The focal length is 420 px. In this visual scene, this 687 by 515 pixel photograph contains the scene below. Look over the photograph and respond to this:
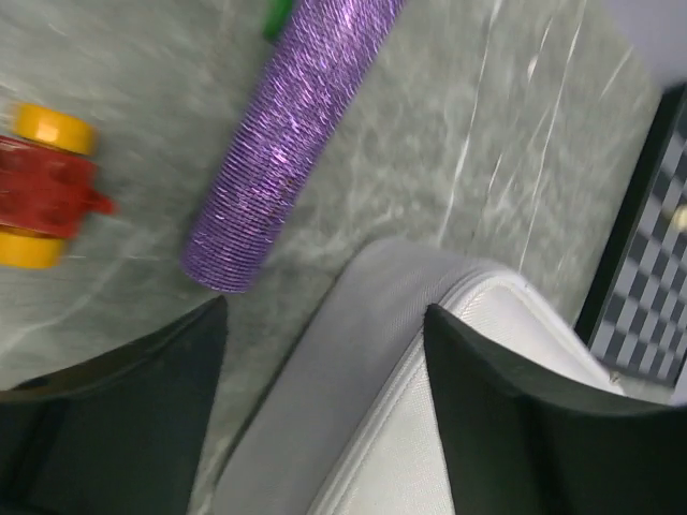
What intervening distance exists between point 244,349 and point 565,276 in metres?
0.334

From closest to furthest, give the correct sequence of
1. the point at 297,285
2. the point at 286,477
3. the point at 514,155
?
the point at 286,477, the point at 297,285, the point at 514,155

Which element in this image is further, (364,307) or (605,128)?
(605,128)

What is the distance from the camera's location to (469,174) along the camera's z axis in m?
0.317

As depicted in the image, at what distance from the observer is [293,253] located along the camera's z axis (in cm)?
25.2

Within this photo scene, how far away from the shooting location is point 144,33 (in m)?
0.187

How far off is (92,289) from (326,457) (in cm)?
13.7

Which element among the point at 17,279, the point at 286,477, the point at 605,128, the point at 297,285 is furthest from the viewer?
the point at 605,128

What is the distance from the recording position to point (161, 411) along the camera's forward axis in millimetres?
96

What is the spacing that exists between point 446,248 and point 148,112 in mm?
219

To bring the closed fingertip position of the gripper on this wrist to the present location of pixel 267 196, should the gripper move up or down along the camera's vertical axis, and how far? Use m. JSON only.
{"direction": "up", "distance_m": 0.046}

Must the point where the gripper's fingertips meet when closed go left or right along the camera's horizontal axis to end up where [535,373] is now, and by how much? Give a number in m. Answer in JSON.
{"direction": "right", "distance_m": 0.045}

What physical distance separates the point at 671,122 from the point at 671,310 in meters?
0.249

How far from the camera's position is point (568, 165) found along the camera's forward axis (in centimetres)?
38.4

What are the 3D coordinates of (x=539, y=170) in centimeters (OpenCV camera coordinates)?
(17.1, -7.8, 36.2)

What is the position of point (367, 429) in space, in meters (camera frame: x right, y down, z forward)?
(0.011, 0.075, 0.184)

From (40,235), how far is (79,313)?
1.97 inches

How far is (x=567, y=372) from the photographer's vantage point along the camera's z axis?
0.843 feet

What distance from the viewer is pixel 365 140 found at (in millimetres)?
262

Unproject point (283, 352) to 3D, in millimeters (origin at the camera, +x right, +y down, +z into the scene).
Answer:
(-36, 58, 263)

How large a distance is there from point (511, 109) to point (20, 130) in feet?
1.030

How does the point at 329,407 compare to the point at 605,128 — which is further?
the point at 605,128

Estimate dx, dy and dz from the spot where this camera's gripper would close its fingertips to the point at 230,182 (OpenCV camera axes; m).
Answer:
(-0.044, -0.052, 0.037)

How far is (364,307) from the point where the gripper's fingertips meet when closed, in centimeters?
9.1

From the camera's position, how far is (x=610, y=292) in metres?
0.438

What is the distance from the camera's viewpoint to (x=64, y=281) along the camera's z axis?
19.1 cm

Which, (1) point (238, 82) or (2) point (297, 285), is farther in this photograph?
(2) point (297, 285)
